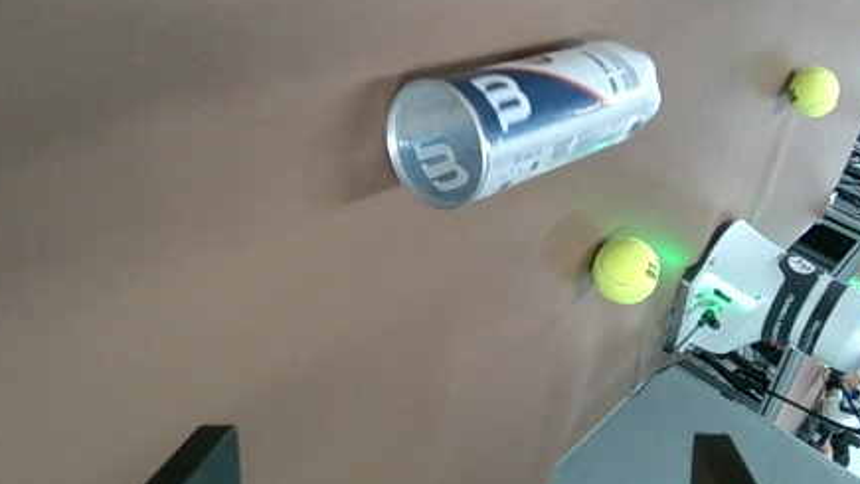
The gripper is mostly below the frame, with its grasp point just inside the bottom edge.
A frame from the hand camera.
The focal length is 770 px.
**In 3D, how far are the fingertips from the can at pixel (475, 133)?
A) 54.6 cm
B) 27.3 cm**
B

